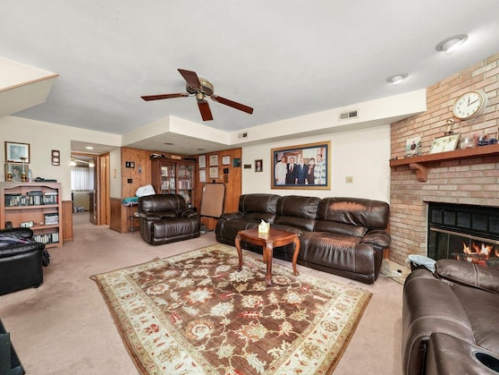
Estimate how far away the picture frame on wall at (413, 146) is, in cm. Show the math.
Opposite edges: (413, 137), (413, 155)
Real span ≈ 24.3 cm
Span in the image = 155 - 137 = 18 px
Focal length ≈ 210 px
Depth = focal length · real span / span in the image = 210 · 24.3 / 18 = 283.5 cm
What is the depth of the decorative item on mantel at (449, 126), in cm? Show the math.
Opposite edges: (450, 117), (448, 135)
Real span ≈ 20.6 cm
Span in the image = √((450 - 448)² + (135 - 117)²) = 18 px
Depth = focal length · real span / span in the image = 210 · 20.6 / 18 = 240.3 cm
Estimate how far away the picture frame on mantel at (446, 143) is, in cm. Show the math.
Opposite edges: (430, 146), (458, 141)
Real span ≈ 32.2 cm
Span in the image = √((458 - 430)² + (146 - 141)²) = 28 px
Depth = focal length · real span / span in the image = 210 · 32.2 / 28 = 241.5 cm
